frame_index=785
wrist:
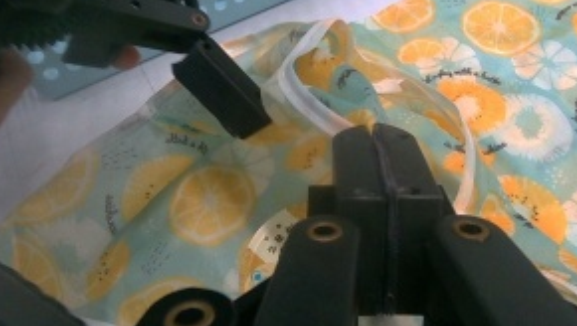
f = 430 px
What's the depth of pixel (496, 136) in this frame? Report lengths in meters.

about 0.237 m

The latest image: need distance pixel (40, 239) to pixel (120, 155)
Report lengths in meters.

about 0.054 m

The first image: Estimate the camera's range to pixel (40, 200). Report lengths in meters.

about 0.237 m

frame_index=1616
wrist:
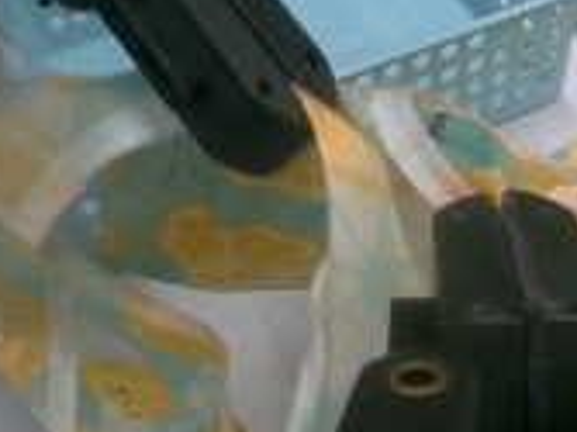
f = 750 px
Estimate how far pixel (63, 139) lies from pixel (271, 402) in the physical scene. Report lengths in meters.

about 0.205 m

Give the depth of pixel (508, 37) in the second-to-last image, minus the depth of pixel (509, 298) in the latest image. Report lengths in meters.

0.195 m

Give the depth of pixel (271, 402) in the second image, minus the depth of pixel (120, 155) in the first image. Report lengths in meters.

0.089 m

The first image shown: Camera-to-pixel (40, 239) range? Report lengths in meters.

about 0.228 m

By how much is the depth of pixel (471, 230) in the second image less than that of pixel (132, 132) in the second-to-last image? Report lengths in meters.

0.152 m

